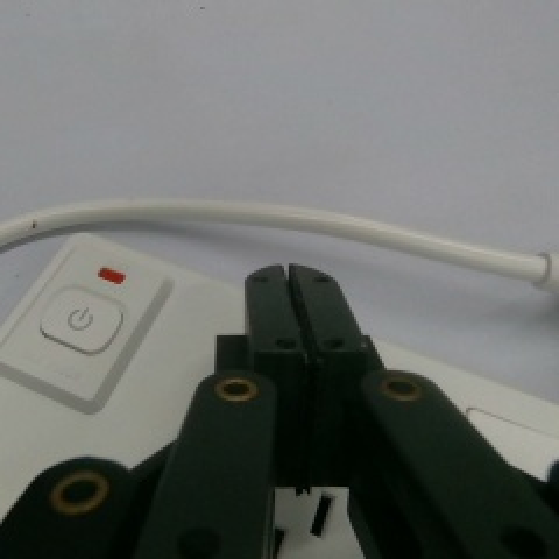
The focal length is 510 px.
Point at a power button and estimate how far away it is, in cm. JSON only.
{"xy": [82, 317], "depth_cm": 11.8}
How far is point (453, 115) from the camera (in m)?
0.20
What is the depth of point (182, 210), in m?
0.16
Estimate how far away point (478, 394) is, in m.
0.11
